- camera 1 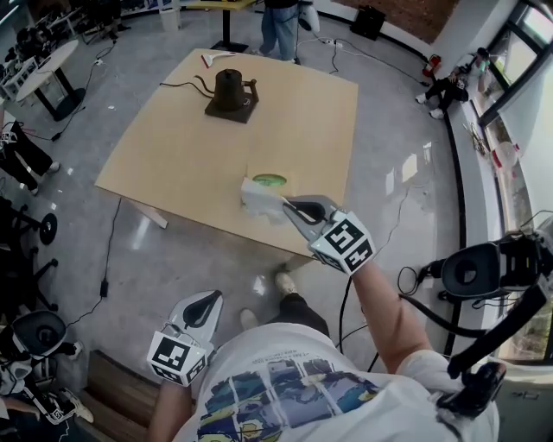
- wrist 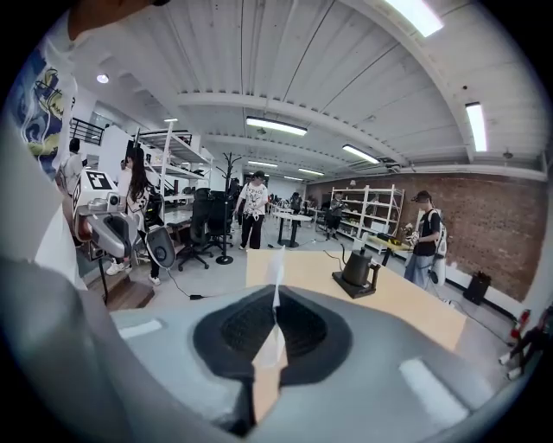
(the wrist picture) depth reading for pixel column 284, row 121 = 246 cm
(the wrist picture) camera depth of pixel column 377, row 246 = 329 cm
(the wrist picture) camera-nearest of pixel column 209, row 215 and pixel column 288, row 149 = pixel column 209, row 215
